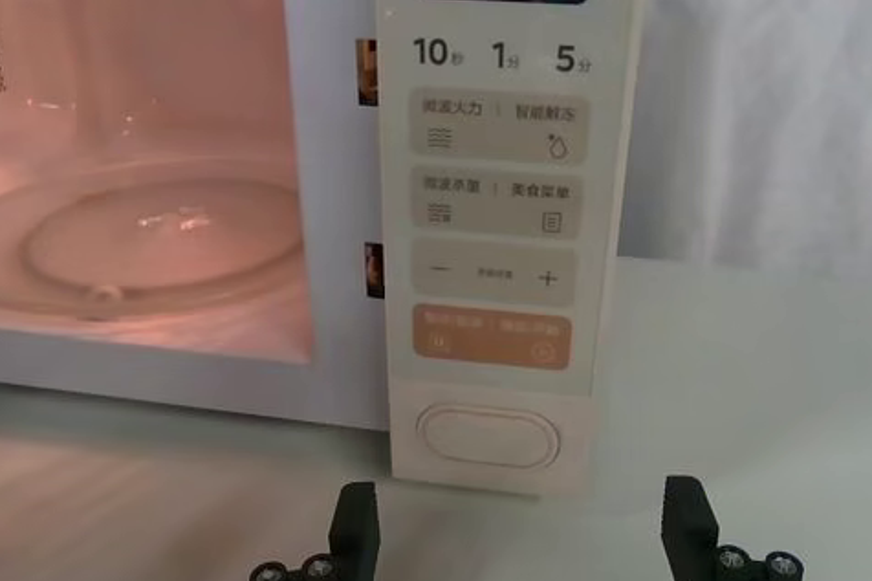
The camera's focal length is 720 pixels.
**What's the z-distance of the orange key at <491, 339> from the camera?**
approximately 26.8 centimetres

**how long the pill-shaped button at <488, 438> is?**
approximately 5.8 centimetres

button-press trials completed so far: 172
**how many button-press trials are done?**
172 trials

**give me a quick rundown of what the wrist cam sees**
A microwave with its door open sits on a pale surface, with its control panel facing the camera. The panel has time presets, several labelled touch pads and a pill-shaped button at the bottom. Two gripper fingers show at the bottom edge of the frame.

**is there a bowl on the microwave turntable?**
No, none visible.

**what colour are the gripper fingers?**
The gripper fingers are black.

